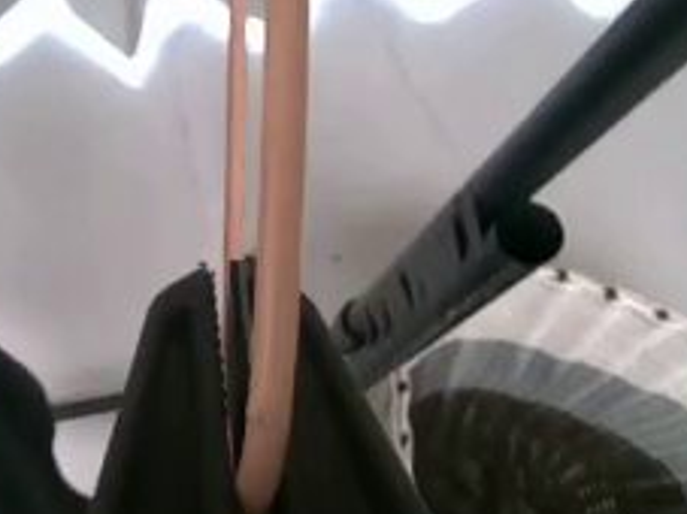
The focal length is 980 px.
<question>Which is at a greater distance from the camera, point 434,325 or point 652,234?</question>
<answer>Point 652,234, I'd say.</answer>
<question>How far away does point 137,74 sit from the point where this was shot?</question>
<answer>About 45.0 in from the camera.</answer>
<question>distance from camera to point 355,234?</question>
<answer>Around 44.9 in.</answer>
<question>Quick one: depth of point 661,155?</question>
<answer>Roughly 49.5 in.</answer>
<question>Point 177,234: less than 90 in from camera? Yes or no?</question>
<answer>Yes</answer>
